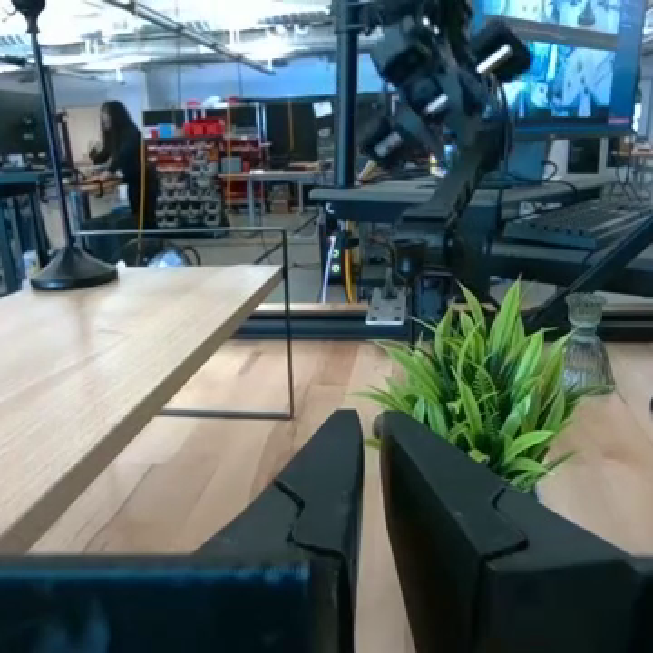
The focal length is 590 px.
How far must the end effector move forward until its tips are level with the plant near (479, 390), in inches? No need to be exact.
Approx. 7 inches.
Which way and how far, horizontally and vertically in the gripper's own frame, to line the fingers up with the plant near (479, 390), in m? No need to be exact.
0.07 metres right, 0.07 metres down.
